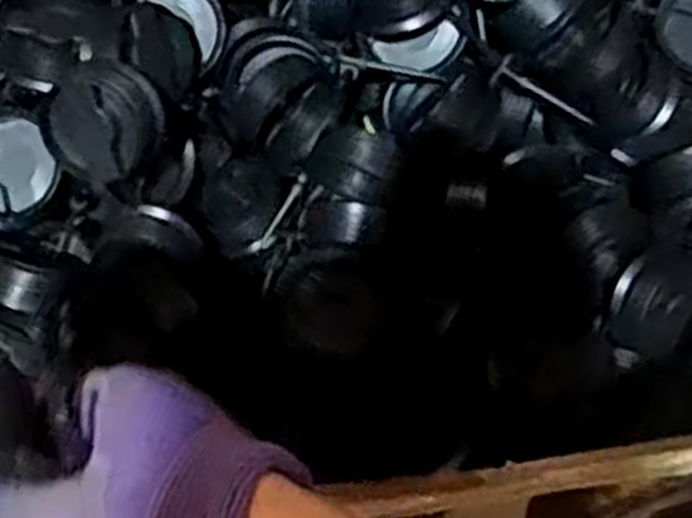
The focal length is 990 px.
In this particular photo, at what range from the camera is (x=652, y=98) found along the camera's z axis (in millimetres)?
634

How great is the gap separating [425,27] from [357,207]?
5.07 inches

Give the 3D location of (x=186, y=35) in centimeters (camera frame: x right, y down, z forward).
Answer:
(-10.8, -15.2, 65.8)

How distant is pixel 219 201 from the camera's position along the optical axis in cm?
71.9

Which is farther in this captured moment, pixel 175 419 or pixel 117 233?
pixel 117 233

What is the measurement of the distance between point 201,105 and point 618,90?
0.280m

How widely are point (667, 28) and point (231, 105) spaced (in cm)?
30.5

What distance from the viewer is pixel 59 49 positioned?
625mm

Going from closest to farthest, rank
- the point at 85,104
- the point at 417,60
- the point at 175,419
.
the point at 175,419 < the point at 85,104 < the point at 417,60

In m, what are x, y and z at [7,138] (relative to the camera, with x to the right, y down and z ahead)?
(-0.237, -0.084, 0.676)

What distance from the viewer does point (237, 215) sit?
703mm

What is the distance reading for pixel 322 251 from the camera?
0.644 metres

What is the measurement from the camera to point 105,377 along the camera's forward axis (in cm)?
34.6

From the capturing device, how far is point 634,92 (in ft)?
2.078

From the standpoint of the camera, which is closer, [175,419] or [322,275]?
[175,419]

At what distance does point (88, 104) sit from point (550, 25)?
29.9cm

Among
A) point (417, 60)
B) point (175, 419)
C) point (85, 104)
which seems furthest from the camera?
point (417, 60)

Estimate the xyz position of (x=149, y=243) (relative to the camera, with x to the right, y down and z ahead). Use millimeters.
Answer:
(-130, -10, 647)

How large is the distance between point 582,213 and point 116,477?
401 mm

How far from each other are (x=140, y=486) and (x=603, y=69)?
43.9 centimetres

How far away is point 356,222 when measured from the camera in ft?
2.126

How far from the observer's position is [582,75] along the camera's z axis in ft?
2.098
